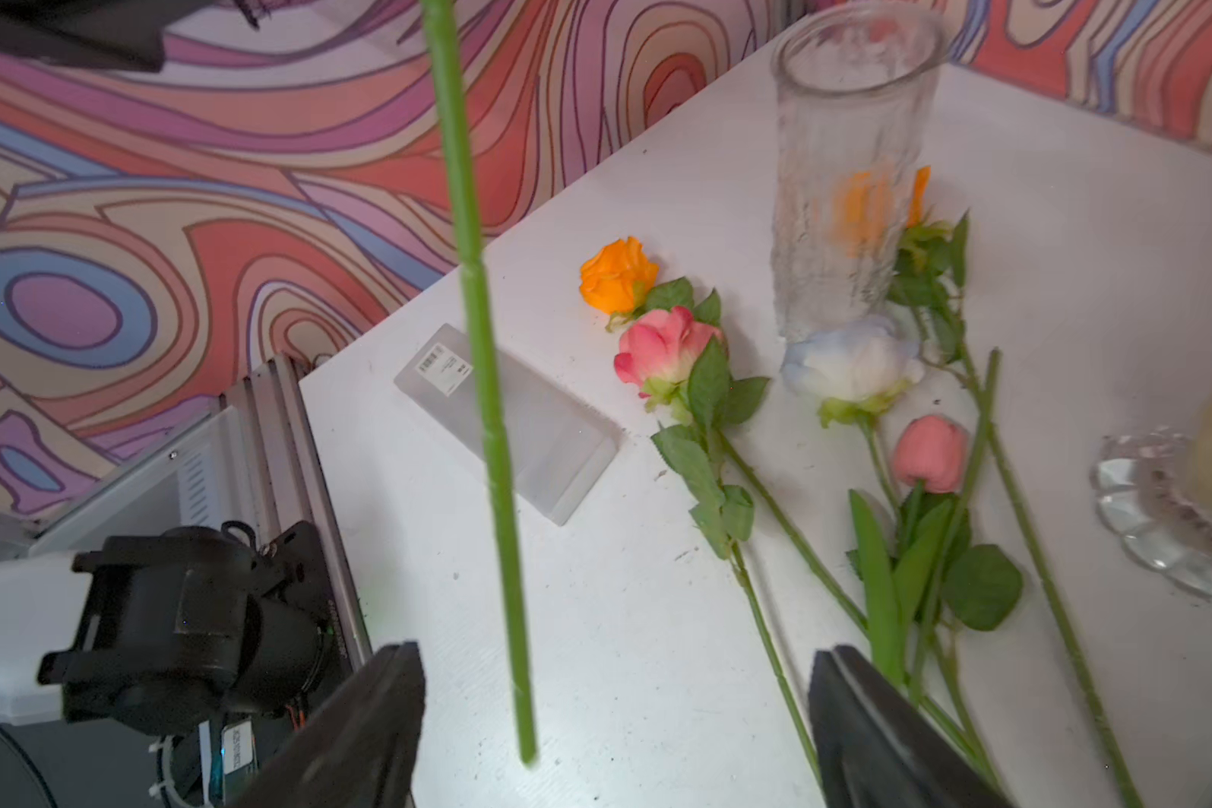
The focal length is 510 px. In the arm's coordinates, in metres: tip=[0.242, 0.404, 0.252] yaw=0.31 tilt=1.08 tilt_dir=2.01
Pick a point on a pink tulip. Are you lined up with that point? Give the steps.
Pink tulip: at (927, 457)
Going straight down, the gripper lands at: (724, 734)
Gap right in the image ≈ 0.137 m
Gap up in the image ≈ 0.132 m
Image right, in the arm's axes = (cos(yaw), sin(yaw)) = (cos(0.31), sin(0.31)) = (0.952, 0.305)
Image up, in the arm's axes = (-sin(yaw), cos(yaw)) = (-0.305, 0.952)
Move = gap right * image right + gap up * image up = 0.137 * (0.952, 0.305) + 0.132 * (-0.305, 0.952) = (0.090, 0.167) m
New position = tip + move = (0.242, 0.404) + (0.090, 0.167) = (0.332, 0.571) m
Distance to move = sqrt(0.090^2 + 0.167^2) = 0.190 m
Lined up (within 0.02 m)? 0.190 >= 0.02, so no
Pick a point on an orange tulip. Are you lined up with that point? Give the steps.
Orange tulip: at (618, 277)
Going straight down, the gripper lands at: (724, 734)
Gap right in the image ≈ -0.056 m
Gap up in the image ≈ 0.298 m
Image right, in the arm's axes = (cos(yaw), sin(yaw)) = (cos(0.31), sin(0.31)) = (0.952, 0.305)
Image up, in the arm's axes = (-sin(yaw), cos(yaw)) = (-0.305, 0.952)
Move = gap right * image right + gap up * image up = -0.056 * (0.952, 0.305) + 0.298 * (-0.305, 0.952) = (-0.144, 0.267) m
New position = tip + move = (0.242, 0.404) + (-0.144, 0.267) = (0.098, 0.671) m
Distance to move = sqrt((-0.144)^2 + 0.267^2) = 0.303 m
Lined up (within 0.02 m)? 0.303 >= 0.02, so no
